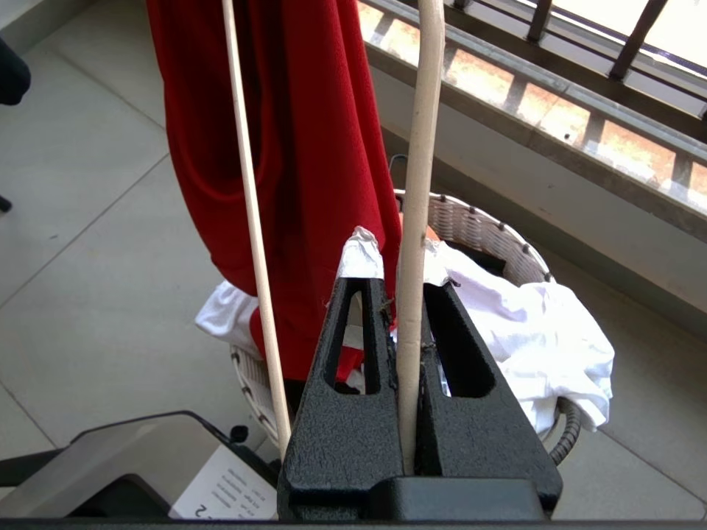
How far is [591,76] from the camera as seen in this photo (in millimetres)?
691

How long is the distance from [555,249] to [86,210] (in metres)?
1.031

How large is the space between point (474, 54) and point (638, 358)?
1.982 ft

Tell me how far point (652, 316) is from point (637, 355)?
0.081 metres

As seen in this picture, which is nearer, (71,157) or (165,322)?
(165,322)

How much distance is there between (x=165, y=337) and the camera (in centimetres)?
93.8

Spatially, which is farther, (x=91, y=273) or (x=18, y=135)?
(x=18, y=135)

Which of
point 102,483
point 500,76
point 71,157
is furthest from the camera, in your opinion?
point 71,157

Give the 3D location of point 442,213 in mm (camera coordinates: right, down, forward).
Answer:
(115, -68, 622)

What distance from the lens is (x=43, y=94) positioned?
128.0 cm

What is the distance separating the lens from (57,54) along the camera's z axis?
4.426 ft

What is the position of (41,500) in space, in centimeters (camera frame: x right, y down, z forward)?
(-38.7, 29.2, 58.0)

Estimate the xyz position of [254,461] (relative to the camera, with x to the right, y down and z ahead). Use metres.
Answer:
(-0.125, 0.246, 0.596)

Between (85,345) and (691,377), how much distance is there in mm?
1132

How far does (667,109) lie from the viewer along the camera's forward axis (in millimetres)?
651

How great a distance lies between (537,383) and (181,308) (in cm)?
72.6

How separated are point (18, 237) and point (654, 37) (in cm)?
128.9

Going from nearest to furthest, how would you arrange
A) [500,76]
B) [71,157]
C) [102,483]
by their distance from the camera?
[102,483], [500,76], [71,157]

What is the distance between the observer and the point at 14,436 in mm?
881

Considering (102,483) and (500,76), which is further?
(500,76)

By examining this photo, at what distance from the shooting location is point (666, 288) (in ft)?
2.655

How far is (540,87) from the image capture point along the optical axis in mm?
749

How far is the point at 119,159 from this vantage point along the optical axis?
1.154m
